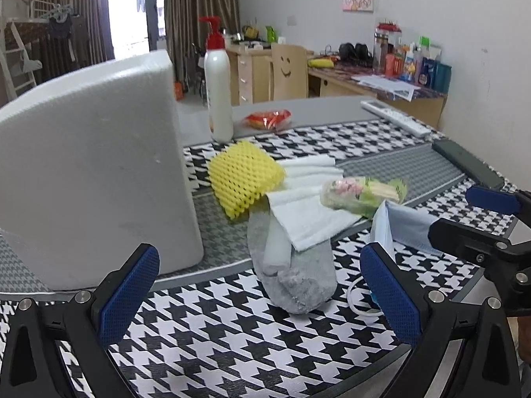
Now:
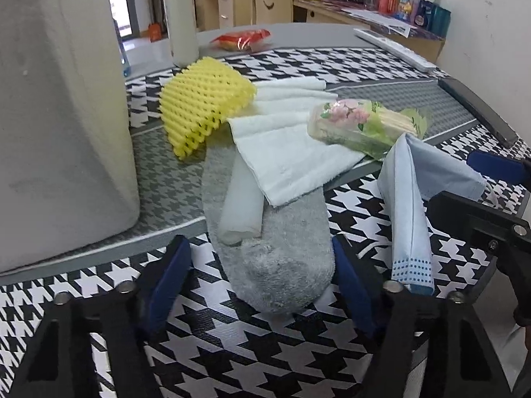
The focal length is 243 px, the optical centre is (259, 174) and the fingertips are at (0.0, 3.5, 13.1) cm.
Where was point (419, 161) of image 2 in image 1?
[398, 219]
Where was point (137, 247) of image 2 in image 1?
[202, 277]
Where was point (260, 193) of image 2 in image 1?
[289, 242]
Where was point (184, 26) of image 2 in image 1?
[223, 110]
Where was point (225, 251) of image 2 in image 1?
[266, 279]
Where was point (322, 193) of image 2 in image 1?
[330, 243]
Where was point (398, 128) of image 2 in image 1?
[384, 196]
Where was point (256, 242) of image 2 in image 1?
[288, 270]
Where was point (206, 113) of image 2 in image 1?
[250, 187]
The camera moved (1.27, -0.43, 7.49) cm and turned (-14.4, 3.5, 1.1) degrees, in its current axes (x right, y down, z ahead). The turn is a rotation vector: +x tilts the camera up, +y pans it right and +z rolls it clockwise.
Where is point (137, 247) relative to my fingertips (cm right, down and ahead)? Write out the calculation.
In image 1: (202, 277)
Lens distortion: too large to triangulate
Depth ≈ 12.6 cm
Right of the camera ≈ -7.2 cm
Down from the camera ≈ 4.3 cm
From the fingertips = (right, down, depth) - fingertips = (-7.2, 4.3, 12.6) - (0.0, 3.5, 13.1) = (-7.2, 0.8, -0.5) cm
Between the fingers? no
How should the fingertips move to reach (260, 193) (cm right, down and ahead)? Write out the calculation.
In image 1: (289, 242)
Lens distortion: small
Corrected for the turn = (289, 242) rotated by (14.4, -3.5, -1.1) degrees = (274, 179)
Parallax in x = 274 - 260 = 14 px
Pixels from centre = 274 - 259 = 15 px
Depth = (focal length * move right - pixels from centre * move ahead) / parallax = (243 * 1.27 - 15 * 7.49) / 14 = (308.61 - 112.35) / 14 = 196.26 / 14 = 14.0 cm
Right of the camera = (x - centre x) * depth / focal length = (260 - 259) * 14.0 / 243 = 0.1 cm
Down from the camera = (y - centre y) * depth / focal length = (193 - 174) * 14.0 / 243 = 1.1 cm
From the fingertips = (right, down, depth) - fingertips = (0.1, 1.1, 14.0) - (0.0, 3.5, 13.1) = (0.1, -2.4, 0.9) cm
Between the fingers? no
